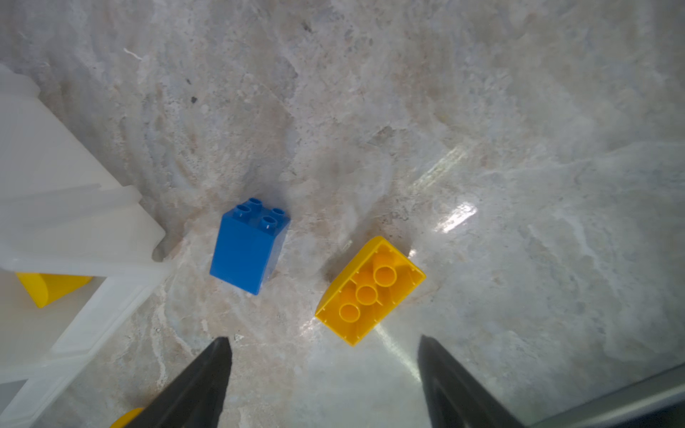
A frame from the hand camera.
Prompt: If the robot clears objects from left to right in the image, which does it pick first, the yellow lego @ 379,278 or the smooth blue lego @ 253,228?
Response: The smooth blue lego

Prompt: If the gripper swept sideways toward the smooth blue lego @ 253,228, which of its sides, right or left, would the gripper reach first, as seen from the camera?
Response: Right

